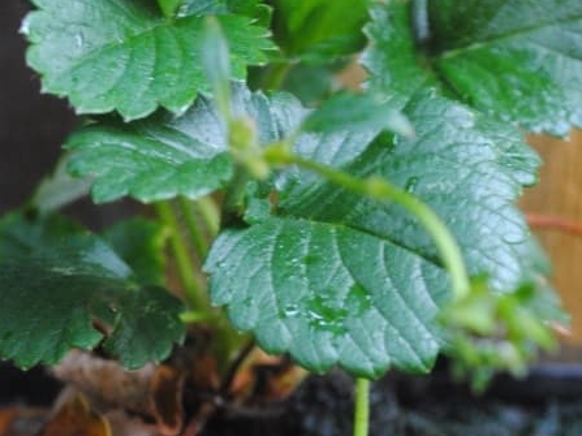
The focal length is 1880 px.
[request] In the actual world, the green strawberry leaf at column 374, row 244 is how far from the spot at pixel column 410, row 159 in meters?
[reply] 0.020 meters.
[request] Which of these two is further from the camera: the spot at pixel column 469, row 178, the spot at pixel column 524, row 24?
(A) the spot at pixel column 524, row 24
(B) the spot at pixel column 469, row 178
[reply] A
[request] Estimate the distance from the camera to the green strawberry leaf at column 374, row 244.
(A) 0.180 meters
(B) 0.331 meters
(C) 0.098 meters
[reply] B
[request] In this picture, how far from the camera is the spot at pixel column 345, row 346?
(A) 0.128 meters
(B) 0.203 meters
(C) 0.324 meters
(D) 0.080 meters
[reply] C
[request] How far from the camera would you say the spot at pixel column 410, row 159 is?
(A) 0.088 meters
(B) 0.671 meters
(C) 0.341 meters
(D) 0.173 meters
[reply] C
